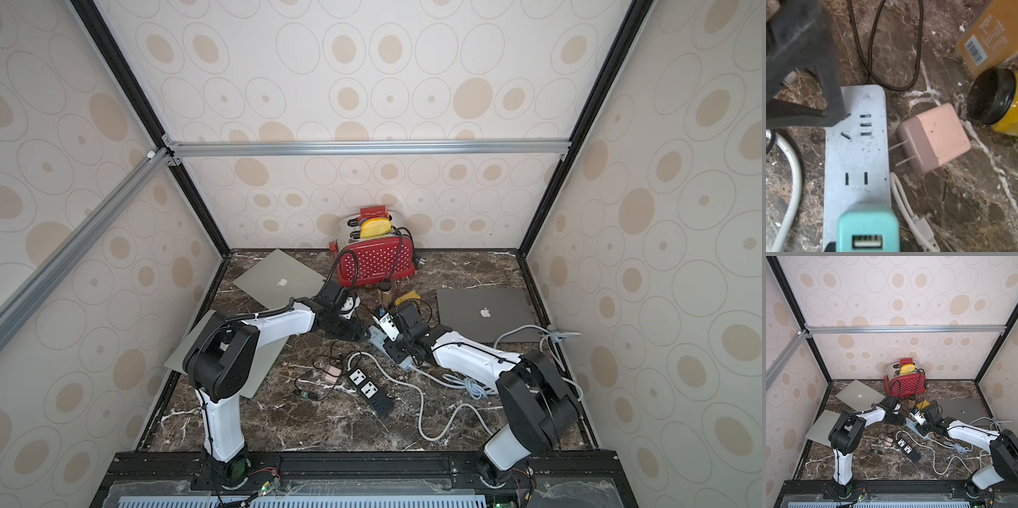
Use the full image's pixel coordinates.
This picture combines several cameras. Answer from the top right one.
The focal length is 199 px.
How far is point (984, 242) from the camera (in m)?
0.17
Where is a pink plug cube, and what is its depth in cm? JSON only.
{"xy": [933, 138], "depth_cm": 15.3}
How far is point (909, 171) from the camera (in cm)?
17.4
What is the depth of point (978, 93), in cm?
17.4
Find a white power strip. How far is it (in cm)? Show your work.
Location: (857, 147)
Edges: (824, 167), (888, 169)
Size in the image = sqrt((888 - 824)^2 + (169 - 167)^2) = 64 px
True size ≈ 4.4 cm
Depth = focal length * true size / size in the image = 199 * 4.4 / 64 = 13.7 cm
